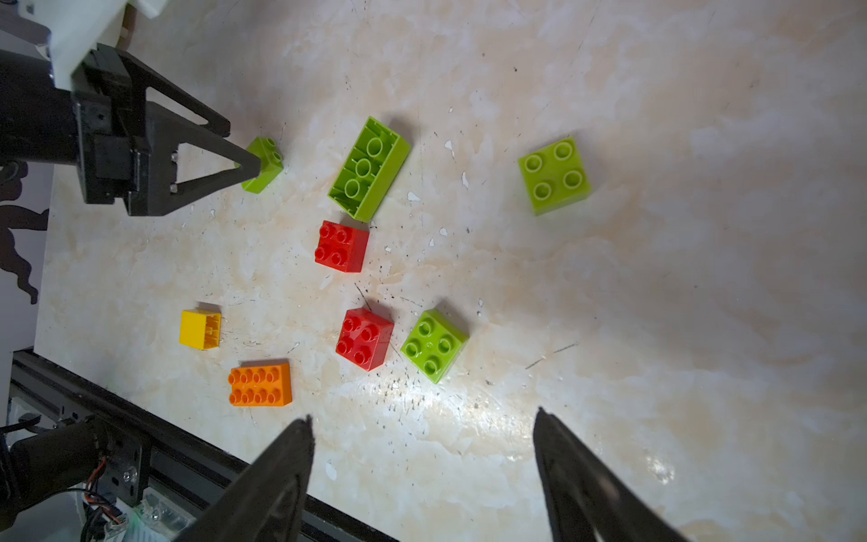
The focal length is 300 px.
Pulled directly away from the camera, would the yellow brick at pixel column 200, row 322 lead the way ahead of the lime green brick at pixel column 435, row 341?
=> yes
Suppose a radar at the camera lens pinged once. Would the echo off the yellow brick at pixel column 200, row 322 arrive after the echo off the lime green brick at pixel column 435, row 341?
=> yes
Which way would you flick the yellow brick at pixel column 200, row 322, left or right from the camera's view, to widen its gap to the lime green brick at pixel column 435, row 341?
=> left
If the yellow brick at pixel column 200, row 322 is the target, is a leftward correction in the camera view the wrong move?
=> no
